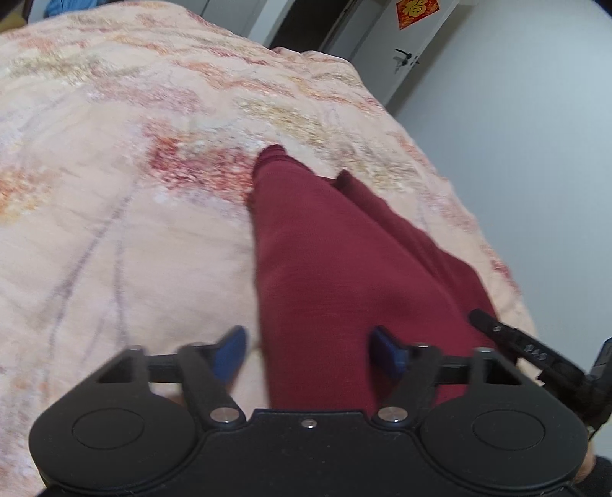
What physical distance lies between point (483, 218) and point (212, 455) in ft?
5.84

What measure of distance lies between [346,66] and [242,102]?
0.93m

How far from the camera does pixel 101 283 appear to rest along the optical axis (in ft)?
0.46

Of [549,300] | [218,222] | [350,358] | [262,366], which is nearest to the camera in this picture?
[350,358]

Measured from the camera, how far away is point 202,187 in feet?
0.77

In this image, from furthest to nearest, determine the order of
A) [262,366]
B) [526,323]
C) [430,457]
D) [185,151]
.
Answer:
[526,323], [185,151], [262,366], [430,457]

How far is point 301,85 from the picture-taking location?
62.9 centimetres

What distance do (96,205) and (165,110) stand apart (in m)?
0.18

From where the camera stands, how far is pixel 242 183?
0.859 ft

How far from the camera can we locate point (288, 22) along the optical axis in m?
2.87

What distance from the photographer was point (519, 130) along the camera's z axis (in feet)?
3.98

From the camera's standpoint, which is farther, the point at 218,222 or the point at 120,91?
the point at 120,91

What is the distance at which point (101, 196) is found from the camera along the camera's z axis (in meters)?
0.17

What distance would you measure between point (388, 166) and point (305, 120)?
0.541 ft

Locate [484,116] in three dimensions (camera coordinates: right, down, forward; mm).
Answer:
(1148, -977, 1445)

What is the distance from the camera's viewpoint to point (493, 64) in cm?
132.4

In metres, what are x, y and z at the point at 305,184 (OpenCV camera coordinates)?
(-0.004, -0.062, 0.216)

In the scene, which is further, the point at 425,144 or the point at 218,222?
the point at 425,144

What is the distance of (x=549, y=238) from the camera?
106.3cm

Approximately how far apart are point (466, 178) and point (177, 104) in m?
1.77

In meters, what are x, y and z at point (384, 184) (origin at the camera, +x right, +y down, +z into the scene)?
(0.114, -0.123, 0.417)

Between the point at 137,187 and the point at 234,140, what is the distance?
0.14 metres

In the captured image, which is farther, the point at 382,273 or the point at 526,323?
the point at 526,323
